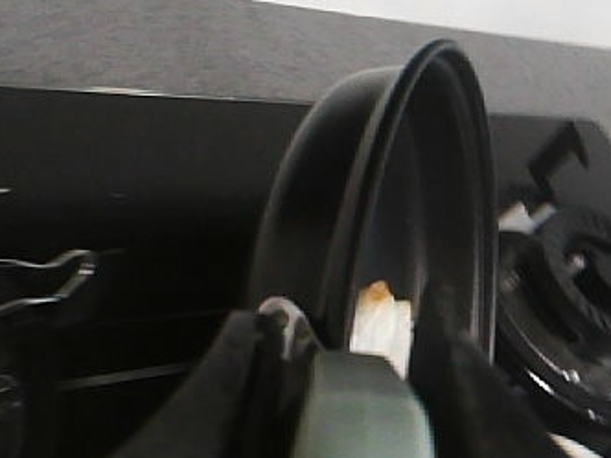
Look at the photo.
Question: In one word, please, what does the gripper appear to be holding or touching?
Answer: Pan

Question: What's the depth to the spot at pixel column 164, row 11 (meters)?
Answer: The distance from the camera to the spot at pixel column 164, row 11 is 0.602 m.

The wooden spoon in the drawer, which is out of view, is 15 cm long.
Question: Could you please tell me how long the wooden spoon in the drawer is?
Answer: The wooden spoon in the drawer is 15 cm long.

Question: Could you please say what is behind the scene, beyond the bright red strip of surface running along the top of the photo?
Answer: The strip of surface along the top is actually grey, not red, and a white area is visible beyond it.

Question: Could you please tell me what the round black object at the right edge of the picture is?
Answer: A stove burner

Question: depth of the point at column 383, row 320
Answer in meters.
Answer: The point at column 383, row 320 appears at a camera distance of 0.219 m.

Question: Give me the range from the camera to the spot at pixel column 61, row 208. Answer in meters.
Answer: The spot at pixel column 61, row 208 has a depth from the camera of 0.456 m.

